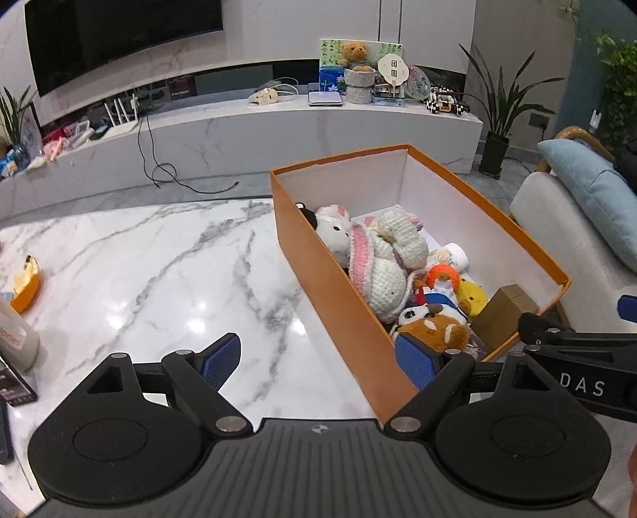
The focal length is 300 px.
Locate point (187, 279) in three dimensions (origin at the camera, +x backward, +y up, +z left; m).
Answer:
(-0.381, -0.018, 0.181)

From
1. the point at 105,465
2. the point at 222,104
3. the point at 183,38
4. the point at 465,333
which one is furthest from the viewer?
the point at 222,104

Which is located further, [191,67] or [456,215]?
[191,67]

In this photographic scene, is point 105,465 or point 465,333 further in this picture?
point 465,333

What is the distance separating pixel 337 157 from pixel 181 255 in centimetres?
26.5

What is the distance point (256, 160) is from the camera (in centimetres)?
130.0

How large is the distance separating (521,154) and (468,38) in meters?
0.874

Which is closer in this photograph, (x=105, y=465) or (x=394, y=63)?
(x=105, y=465)

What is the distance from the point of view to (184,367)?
0.281ft

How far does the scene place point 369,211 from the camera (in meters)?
0.464

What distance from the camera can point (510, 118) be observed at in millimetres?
1154

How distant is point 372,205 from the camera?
0.457 meters

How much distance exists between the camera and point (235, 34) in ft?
3.404

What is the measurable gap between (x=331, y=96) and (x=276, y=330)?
125.2 cm

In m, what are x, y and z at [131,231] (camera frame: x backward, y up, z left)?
(-0.455, 0.063, 0.337)

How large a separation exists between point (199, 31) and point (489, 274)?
1416 millimetres

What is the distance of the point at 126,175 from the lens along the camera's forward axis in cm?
126.6

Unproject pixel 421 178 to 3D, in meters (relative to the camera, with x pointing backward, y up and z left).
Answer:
(-0.405, 0.130, -0.150)

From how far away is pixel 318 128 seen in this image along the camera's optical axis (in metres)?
1.203

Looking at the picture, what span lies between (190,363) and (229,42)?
1.517 metres

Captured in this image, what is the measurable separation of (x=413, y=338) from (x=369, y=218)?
0.314 m

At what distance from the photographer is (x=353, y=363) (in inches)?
10.88

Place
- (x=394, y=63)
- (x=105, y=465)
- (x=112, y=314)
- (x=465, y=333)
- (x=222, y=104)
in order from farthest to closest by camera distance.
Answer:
(x=222, y=104) > (x=394, y=63) > (x=112, y=314) > (x=465, y=333) > (x=105, y=465)
